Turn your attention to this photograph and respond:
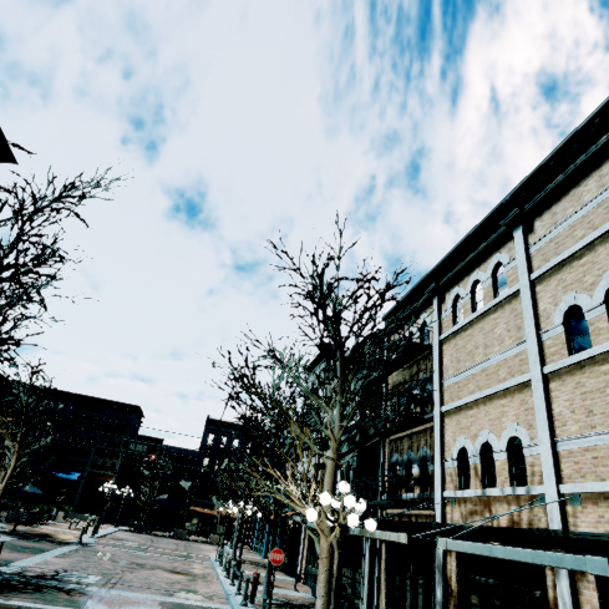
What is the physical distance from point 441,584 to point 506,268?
8709 mm

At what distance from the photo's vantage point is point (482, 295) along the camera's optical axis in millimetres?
12602

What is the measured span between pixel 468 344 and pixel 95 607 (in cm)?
1308

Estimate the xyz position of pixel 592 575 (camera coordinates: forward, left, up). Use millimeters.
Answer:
(6928, -5006, -4776)

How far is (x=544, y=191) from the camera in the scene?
1064 centimetres

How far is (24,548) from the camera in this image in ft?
55.8

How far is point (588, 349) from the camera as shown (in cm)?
825

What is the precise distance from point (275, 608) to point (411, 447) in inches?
297

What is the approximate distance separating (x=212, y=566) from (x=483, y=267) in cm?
2199

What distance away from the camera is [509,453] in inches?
378

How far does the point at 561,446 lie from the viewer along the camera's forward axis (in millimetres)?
8250

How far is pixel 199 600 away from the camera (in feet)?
42.9

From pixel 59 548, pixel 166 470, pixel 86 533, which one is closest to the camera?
pixel 59 548

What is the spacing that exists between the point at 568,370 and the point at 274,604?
42.4 feet

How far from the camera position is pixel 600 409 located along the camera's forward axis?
7.71m

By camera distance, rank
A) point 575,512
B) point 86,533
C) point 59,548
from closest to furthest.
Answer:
point 575,512, point 59,548, point 86,533

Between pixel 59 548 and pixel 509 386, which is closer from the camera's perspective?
pixel 509 386

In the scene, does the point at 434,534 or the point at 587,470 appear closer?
the point at 587,470

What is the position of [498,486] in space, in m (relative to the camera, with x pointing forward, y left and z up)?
(9.54, -4.63, -4.40)

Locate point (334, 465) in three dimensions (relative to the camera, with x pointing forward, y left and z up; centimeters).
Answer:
(971, -72, -404)

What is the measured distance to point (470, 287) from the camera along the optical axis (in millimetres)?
13035

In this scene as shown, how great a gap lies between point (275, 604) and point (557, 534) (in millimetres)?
11108
